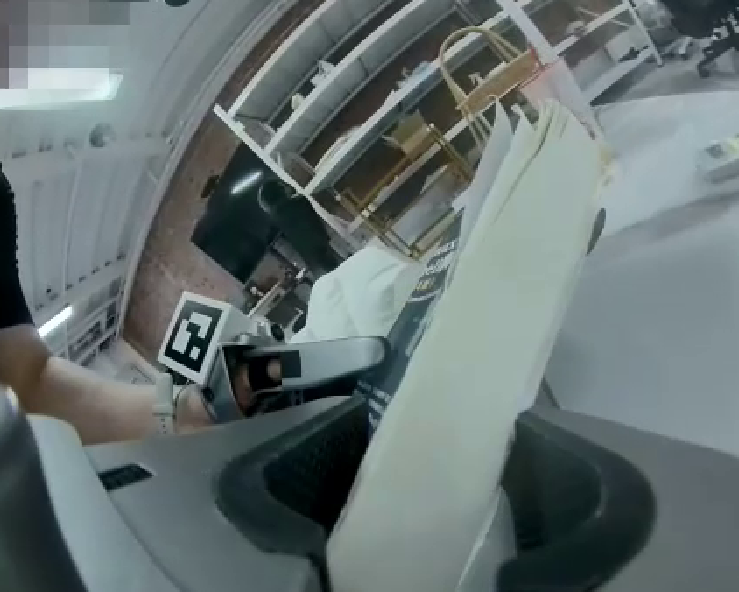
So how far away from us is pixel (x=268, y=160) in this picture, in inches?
Roughly 79 inches.
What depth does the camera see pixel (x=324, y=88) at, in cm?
I'd say 167 centimetres.
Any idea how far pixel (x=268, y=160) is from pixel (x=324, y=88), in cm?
I'd say 72 centimetres.
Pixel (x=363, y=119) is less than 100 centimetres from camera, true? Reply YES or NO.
NO.
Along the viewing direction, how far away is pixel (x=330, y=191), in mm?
2436 millimetres, roughly.
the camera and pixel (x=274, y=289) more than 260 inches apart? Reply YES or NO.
NO.
